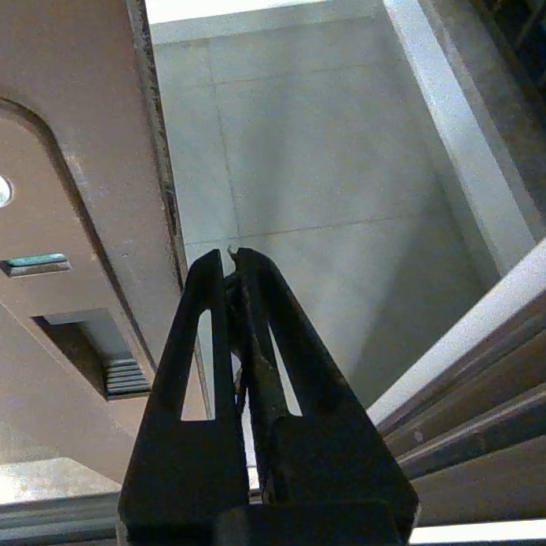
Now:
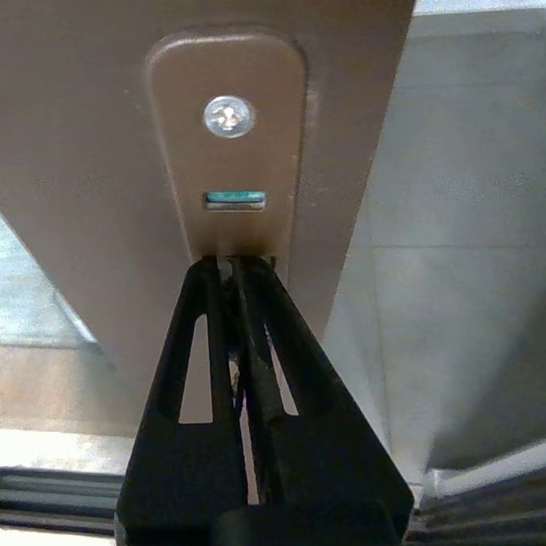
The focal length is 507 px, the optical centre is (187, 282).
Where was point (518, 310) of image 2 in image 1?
[377, 280]
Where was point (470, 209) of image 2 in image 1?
[328, 190]
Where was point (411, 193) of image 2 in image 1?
[273, 181]
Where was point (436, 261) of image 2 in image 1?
[301, 243]
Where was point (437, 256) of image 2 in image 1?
[302, 239]
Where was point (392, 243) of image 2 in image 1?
[260, 232]
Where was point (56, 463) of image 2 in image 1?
out of view
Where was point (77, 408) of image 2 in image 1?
out of view
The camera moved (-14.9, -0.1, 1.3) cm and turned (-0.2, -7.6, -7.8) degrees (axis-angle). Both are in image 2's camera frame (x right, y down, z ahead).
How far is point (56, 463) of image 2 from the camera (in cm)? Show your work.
Match in image 1: out of view, so can't triangulate
Depth ≈ 119.4 cm
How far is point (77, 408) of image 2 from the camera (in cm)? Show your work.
Match in image 1: out of view, so can't triangulate
Depth ≈ 126.2 cm
